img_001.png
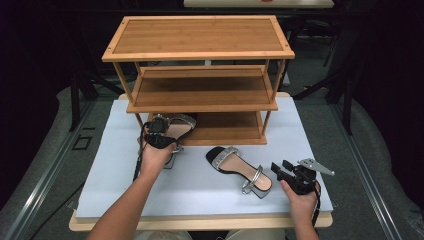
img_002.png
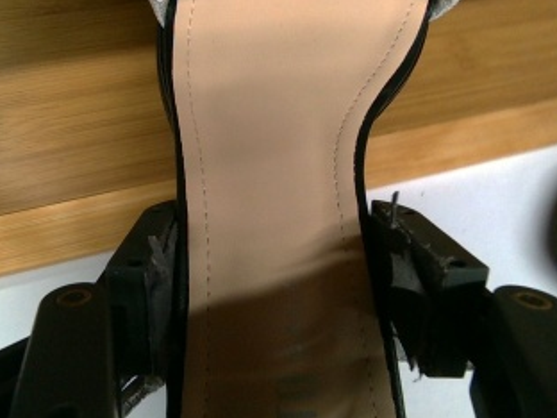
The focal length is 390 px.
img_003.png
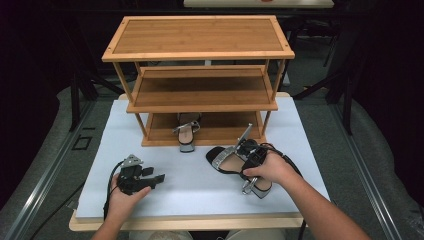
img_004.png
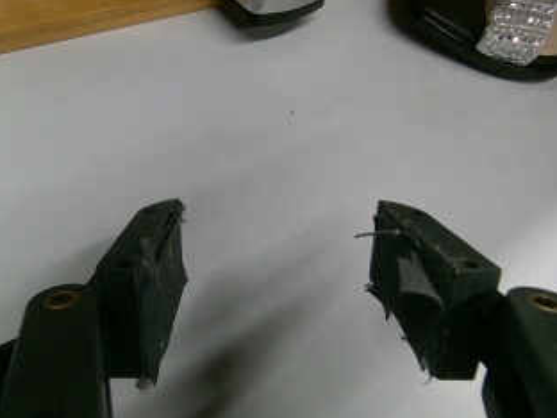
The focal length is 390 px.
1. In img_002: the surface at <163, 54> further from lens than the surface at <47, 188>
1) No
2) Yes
1) No
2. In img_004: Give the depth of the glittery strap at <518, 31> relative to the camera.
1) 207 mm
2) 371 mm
1) 207 mm
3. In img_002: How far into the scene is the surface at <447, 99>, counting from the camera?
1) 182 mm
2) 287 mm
1) 182 mm
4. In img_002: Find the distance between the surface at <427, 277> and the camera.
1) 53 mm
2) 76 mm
2) 76 mm
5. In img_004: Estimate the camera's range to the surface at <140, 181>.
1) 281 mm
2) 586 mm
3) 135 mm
3) 135 mm
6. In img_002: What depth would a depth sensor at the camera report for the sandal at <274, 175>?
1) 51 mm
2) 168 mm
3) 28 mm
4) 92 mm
4) 92 mm
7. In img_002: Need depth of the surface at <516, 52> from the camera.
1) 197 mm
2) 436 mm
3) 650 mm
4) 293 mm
1) 197 mm
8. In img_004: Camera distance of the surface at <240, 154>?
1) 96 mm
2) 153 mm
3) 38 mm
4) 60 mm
2) 153 mm
